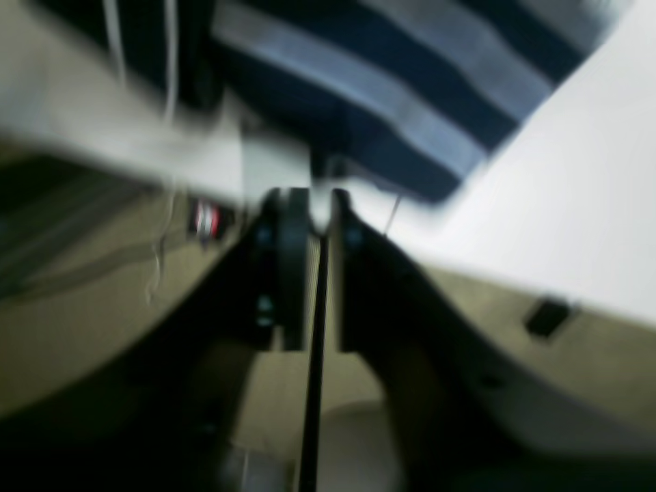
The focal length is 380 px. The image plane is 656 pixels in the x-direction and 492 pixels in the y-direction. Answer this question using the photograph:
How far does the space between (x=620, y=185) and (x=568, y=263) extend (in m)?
0.042

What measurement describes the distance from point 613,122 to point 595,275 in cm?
7.8

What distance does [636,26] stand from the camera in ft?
0.456

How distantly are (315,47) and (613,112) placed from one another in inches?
4.85

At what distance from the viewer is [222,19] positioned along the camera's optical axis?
129 millimetres

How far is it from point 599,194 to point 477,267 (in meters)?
0.061

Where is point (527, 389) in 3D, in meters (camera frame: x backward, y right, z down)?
(-0.056, 0.029, 0.021)

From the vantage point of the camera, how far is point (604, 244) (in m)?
0.186

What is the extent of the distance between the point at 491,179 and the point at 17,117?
207 millimetres

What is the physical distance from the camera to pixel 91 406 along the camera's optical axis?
0.048 metres

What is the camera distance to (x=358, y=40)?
134 millimetres

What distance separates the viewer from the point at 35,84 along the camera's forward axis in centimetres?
14.7

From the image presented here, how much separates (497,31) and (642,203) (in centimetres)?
10.7

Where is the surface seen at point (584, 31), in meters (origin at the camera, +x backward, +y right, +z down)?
(-0.136, 0.092, -0.077)

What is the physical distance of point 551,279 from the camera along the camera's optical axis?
196 mm

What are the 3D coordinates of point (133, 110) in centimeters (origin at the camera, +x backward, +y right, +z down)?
(-15.3, -8.1, -5.6)

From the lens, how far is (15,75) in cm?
14.5

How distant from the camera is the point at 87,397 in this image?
0.050 metres
